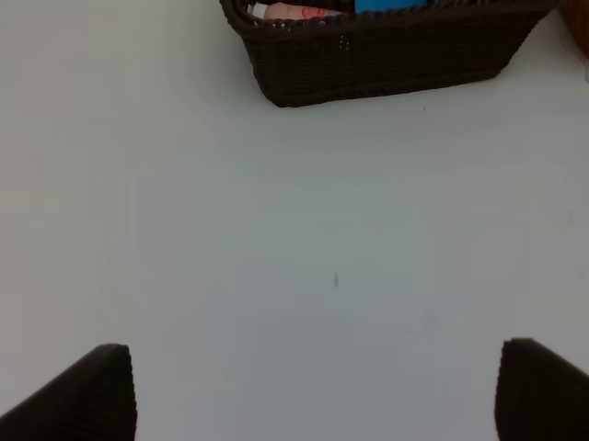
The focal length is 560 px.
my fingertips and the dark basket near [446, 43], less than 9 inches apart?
nope
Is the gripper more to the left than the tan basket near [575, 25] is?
yep
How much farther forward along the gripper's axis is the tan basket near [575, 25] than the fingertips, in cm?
approximately 35.9 centimeters
